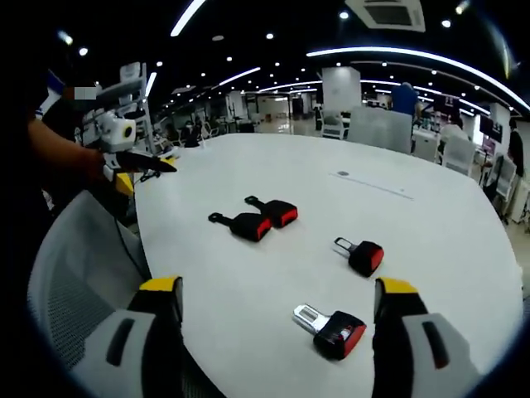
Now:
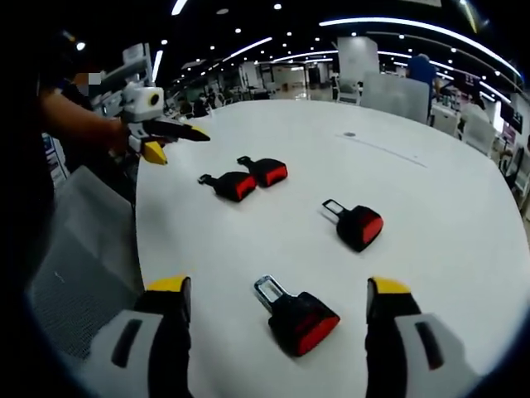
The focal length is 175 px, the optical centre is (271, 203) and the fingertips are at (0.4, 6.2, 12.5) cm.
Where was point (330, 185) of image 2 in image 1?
[335, 224]
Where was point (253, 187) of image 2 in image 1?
[269, 228]
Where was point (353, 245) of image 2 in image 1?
[363, 273]
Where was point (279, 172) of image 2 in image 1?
[291, 214]
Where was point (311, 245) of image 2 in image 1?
[330, 276]
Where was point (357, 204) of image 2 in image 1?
[362, 240]
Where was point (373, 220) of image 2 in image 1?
[376, 252]
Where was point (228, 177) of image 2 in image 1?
[242, 217]
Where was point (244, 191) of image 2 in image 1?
[262, 232]
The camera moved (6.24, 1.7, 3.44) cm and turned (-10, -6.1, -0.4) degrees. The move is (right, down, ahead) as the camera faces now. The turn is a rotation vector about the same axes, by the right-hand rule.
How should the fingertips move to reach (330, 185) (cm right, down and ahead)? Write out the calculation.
Match in image 1: (335, 224)
Lens distortion: small
Corrected for the turn = (335, 224) rotated by (10, 6.1, 0.4) degrees = (357, 194)
Disparity in x = 357 - 330 = 27 px
Pixels from centre = 357 - 271 = 86 px
Depth = (focal length * move right - pixels from centre * move ahead) / disparity = (175 * 6.24 - 86 * 3.44) / 27 = (1092 - 295.84) / 27 = 796.16 / 27 = 29.5 cm
Right of the camera ~ 10.4 cm
Down from the camera ~ -3.1 cm
Offset = (right, down, depth) - fingertips = (10.4, -3.1, 29.5) - (0.4, 6.2, 12.5) = (10.0, -9.3, 17.0) cm
Between the fingers? no
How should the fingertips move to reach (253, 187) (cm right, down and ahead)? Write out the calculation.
Match in image 1: (269, 228)
Lens distortion: small
Corrected for the turn = (269, 228) rotated by (10, 6.1, 0.4) degrees = (288, 197)
Disparity in x = 288 - 253 = 35 px
Pixels from centre = 288 - 271 = 17 px
Depth = (focal length * move right - pixels from centre * move ahead) / disparity = (175 * 6.24 - 17 * 3.44) / 35 = (1092 - 58.48) / 35 = 1033.52 / 35 = 29.5 cm
Right of the camera = (x - centre x) * depth / focal length = (253 - 271) * 29.5 / 175 = -3.0 cm
Down from the camera = (y - centre y) * depth / focal length = (187 - 203) * 29.5 / 175 = -2.7 cm
Offset = (right, down, depth) - fingertips = (-3.0, -2.7, 29.5) - (0.4, 6.2, 12.5) = (-3.4, -8.9, 17.0) cm
Between the fingers? no
